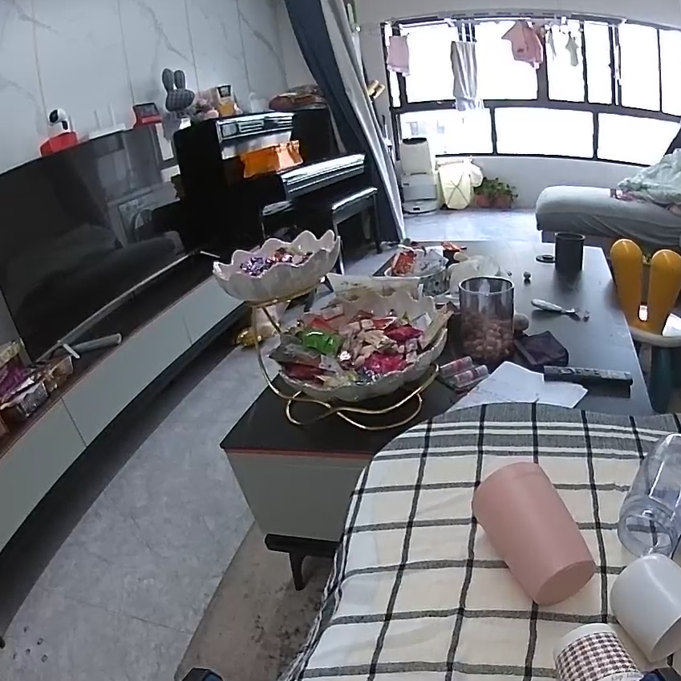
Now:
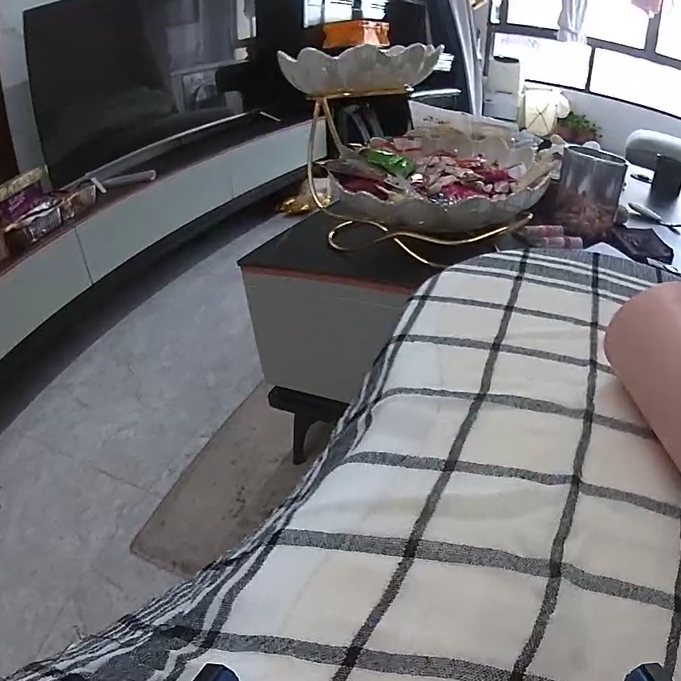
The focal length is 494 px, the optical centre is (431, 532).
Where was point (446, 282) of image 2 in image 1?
[374, 472]
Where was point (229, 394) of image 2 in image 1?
[229, 536]
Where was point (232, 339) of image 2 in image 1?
[220, 484]
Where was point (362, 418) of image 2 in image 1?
[336, 591]
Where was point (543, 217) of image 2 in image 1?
[455, 349]
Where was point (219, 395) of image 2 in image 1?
[221, 538]
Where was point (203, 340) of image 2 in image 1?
[195, 488]
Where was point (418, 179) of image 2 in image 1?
[345, 357]
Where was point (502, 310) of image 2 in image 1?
[413, 489]
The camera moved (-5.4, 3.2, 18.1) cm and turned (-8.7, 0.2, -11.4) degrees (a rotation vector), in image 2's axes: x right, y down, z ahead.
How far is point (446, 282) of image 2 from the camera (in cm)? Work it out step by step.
Match in image 1: (374, 472)
Lens distortion: too large to triangulate
Depth ≈ 33.7 cm
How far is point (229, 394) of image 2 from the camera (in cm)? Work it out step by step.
Match in image 1: (229, 536)
Lens distortion: too large to triangulate
Depth ≈ 99.4 cm
